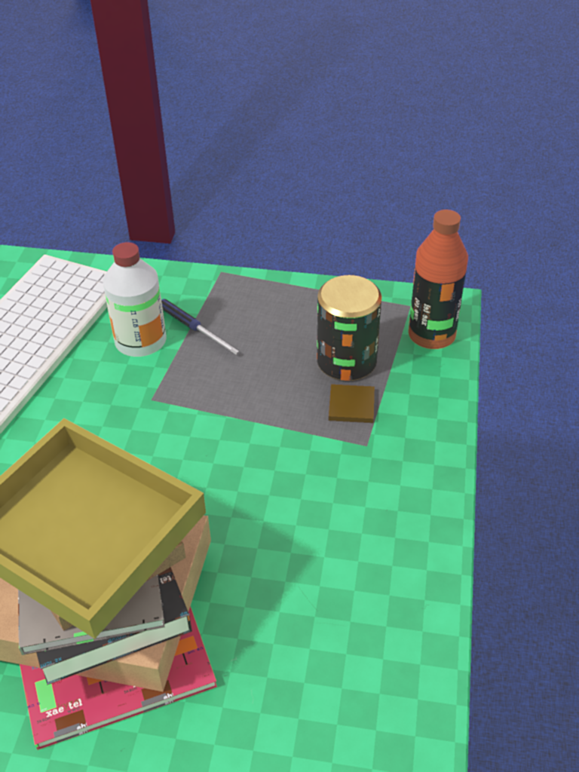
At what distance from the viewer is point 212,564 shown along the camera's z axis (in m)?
0.961

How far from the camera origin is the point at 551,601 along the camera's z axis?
1.862 metres

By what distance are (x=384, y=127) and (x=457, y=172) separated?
13.31 inches

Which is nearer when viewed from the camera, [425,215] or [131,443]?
[131,443]

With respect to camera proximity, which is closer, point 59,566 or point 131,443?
point 59,566

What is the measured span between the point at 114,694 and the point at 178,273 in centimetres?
61.6

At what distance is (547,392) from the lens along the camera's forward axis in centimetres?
226.1

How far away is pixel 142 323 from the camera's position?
1.139 metres

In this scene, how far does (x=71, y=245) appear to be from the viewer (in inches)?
105.72

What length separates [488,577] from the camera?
190.2cm

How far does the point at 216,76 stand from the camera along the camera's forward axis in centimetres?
336.5

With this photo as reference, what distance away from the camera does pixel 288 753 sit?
82.4 centimetres

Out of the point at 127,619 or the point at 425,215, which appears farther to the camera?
the point at 425,215

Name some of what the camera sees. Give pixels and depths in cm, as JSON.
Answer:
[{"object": "screwdriver", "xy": [192, 323], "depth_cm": 119.8}, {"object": "bottle", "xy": [438, 283], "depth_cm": 110.4}]

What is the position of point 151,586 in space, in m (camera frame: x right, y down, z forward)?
(-0.121, 0.177, 0.831)

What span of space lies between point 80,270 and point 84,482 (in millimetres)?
469

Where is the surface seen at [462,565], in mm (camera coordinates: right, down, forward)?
(176, 182, 957)

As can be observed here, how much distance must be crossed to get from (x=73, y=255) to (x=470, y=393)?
1.924 ft
